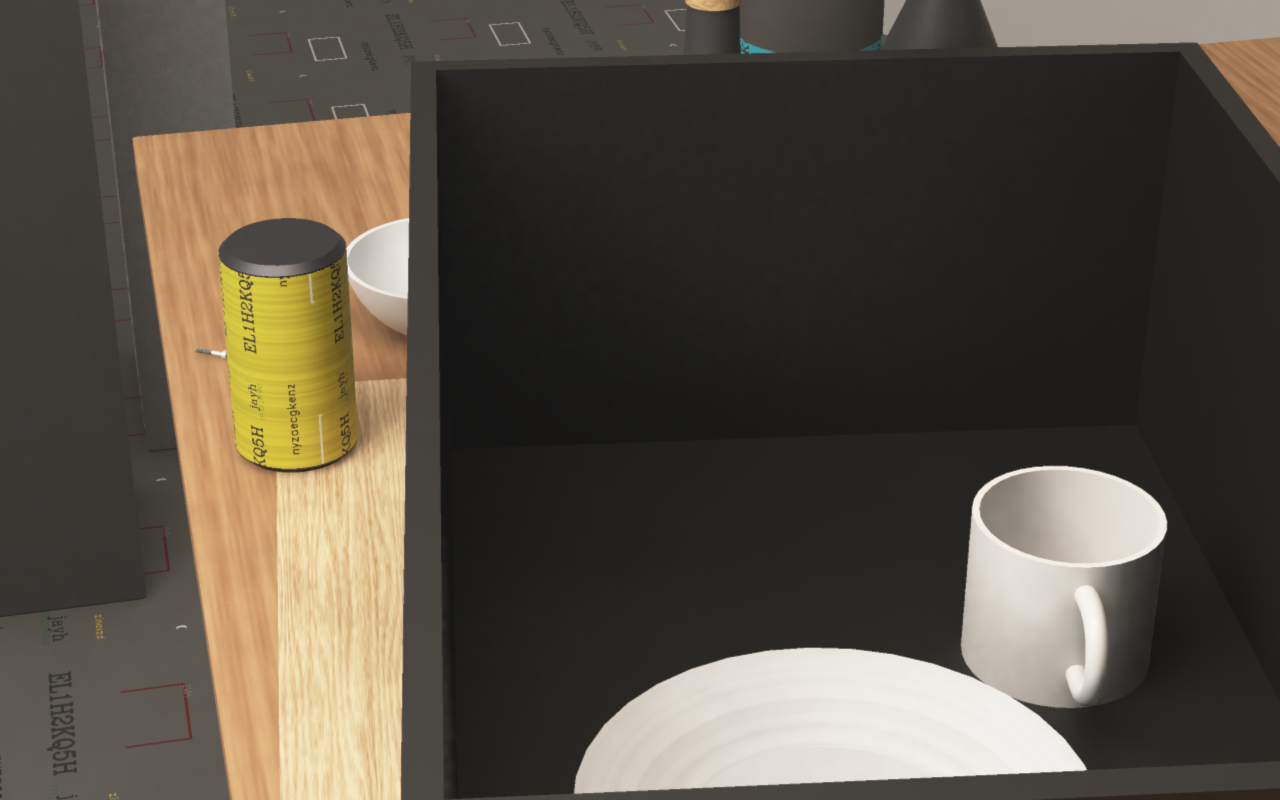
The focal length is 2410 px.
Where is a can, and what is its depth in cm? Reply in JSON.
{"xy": [289, 344], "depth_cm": 124.1}
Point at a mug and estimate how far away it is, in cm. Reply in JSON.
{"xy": [1062, 607], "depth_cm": 107.0}
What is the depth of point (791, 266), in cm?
126.2
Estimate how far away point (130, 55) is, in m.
2.691
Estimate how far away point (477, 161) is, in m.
1.219
